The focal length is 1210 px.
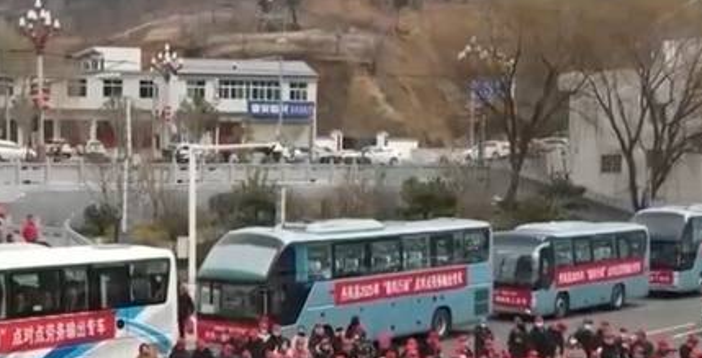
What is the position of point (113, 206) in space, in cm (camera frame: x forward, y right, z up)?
(3974, -788, -91)

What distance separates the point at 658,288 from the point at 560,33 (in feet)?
63.3

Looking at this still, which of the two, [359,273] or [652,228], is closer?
[359,273]

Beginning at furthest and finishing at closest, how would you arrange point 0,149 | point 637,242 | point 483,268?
point 0,149
point 637,242
point 483,268

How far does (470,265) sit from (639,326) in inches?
202

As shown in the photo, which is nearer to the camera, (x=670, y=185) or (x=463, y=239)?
(x=463, y=239)

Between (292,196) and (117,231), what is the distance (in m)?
9.08

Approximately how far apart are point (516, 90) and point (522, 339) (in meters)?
36.9

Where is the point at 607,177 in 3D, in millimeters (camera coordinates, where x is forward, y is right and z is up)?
(63849, 12860, 21)

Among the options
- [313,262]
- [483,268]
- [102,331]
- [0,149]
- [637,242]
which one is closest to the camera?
[102,331]

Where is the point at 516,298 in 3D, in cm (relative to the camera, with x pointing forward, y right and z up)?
(3336, 439, -323)

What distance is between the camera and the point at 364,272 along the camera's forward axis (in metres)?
27.7

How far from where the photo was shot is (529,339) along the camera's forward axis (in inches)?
898

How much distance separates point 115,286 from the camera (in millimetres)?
21991

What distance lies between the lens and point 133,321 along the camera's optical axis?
73.4 feet

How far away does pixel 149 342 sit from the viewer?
22698 millimetres

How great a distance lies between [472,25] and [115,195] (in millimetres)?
26852

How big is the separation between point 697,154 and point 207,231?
30.2 meters

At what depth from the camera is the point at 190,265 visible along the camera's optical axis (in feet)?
101

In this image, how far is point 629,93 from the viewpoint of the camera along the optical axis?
6066cm

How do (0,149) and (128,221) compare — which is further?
(0,149)

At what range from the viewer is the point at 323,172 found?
49585 millimetres

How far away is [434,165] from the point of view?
182 feet
